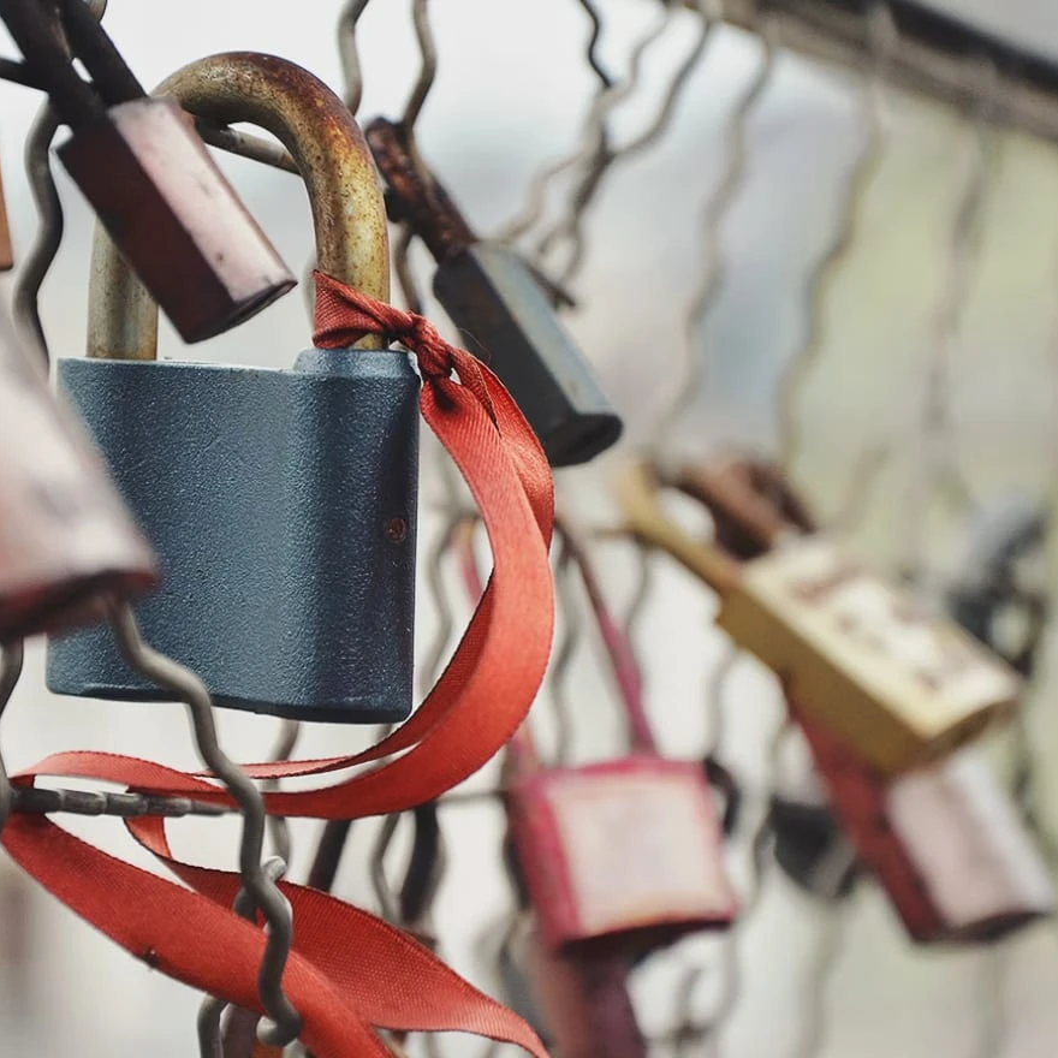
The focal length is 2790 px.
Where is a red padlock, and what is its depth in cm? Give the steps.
Position in the image: (616, 826)
Edge pixels: (562, 527), (645, 949)
Size in the image = √((645 - 562)² + (949 - 527)²) = 430 px
Actual size ≈ 7.3 cm
Distance = focal length × actual size / size in the image = 2790 × 7.3 / 430 = 47.4 cm
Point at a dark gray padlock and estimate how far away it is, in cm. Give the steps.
Position in the image: (262, 458)
Edge pixels: (262, 707), (268, 58)
Size in the image = √((268 - 262)² + (707 - 58)²) = 649 px
Actual size ≈ 8.6 cm
Distance = focal length × actual size / size in the image = 2790 × 8.6 / 649 = 37.0 cm
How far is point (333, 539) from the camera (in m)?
0.37
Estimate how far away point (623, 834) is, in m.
0.47
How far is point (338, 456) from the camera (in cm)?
36.9
